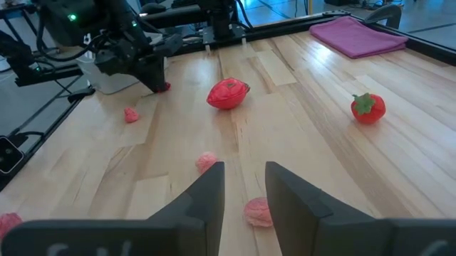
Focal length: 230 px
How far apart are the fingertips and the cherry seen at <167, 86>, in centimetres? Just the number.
43.9
